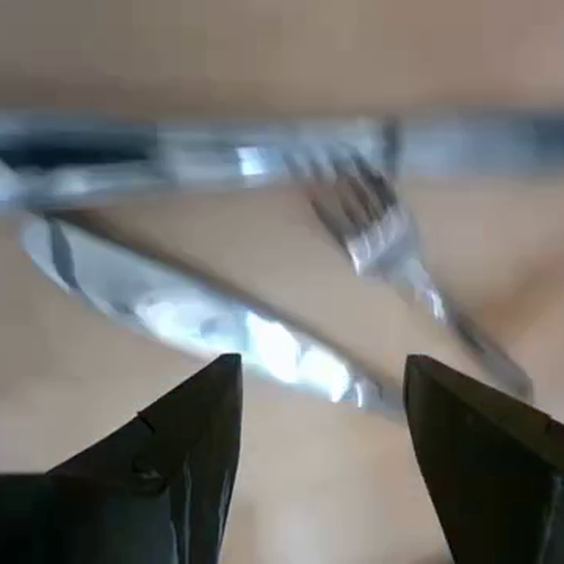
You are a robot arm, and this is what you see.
From the tips of the fingers, how far forward along the approach axis is the utensil located at (157, 300)?
[A] 3.0 cm
[B] 1.4 cm
Answer: [A] 3.0 cm
How far to the side of the end effector does the utensil located at (157, 300) lie?
[A] left 3.8 cm
[B] right 3.8 cm
Answer: [A] left 3.8 cm
The fork located at (367, 218) is the target. How far do I shift sideways and vertically to align?
[A] right 1.9 cm, up 2.5 cm
[B] right 1.9 cm, down 2.5 cm
Answer: [A] right 1.9 cm, up 2.5 cm
Along the gripper's forward direction, how far do the fingertips have left to the fork located at (367, 218)?
[A] 4.4 cm
[B] 9.1 cm
Answer: [A] 4.4 cm
